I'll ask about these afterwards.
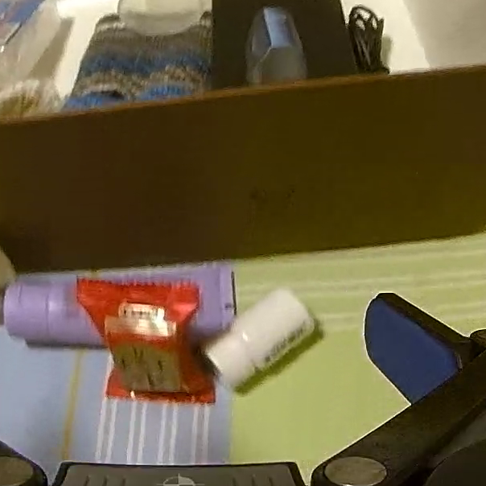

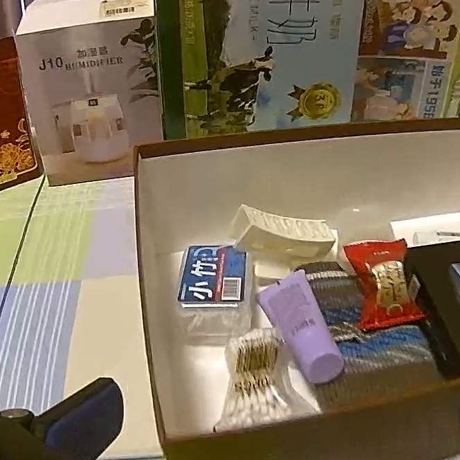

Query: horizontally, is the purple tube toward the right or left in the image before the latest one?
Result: left
